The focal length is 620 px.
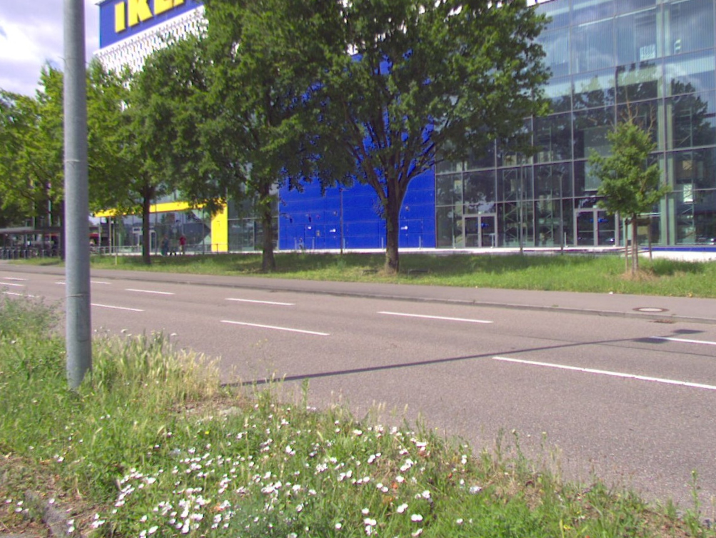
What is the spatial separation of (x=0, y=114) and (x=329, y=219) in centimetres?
2462

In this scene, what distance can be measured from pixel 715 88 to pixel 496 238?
1522 centimetres

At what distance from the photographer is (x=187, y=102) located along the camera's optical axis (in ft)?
103

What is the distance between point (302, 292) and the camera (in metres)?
21.9

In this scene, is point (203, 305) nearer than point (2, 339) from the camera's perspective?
No

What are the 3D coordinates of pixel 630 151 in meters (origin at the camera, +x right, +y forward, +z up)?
(8.69, 19.25, 3.63)

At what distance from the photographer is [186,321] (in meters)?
12.9

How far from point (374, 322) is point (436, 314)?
3.01m

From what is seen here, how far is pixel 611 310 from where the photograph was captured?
14.5 meters

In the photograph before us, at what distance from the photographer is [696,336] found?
1076 cm

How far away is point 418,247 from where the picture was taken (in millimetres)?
45067

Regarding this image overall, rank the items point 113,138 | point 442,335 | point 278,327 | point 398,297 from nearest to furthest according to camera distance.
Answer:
point 442,335, point 278,327, point 398,297, point 113,138

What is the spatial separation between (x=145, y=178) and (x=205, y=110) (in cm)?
1120

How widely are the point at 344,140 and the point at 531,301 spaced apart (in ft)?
38.4

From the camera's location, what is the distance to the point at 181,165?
28.2 metres

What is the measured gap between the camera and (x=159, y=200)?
42.0 metres

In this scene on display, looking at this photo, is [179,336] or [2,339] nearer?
[2,339]

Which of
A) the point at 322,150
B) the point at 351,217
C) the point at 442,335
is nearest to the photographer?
the point at 442,335

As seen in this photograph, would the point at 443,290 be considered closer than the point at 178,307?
No

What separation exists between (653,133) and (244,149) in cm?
1940

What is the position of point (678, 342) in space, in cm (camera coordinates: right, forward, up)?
(518, 989, -114)

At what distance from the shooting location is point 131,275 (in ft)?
117

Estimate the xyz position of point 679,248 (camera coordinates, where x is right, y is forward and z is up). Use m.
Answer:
(17.66, 33.38, 1.07)
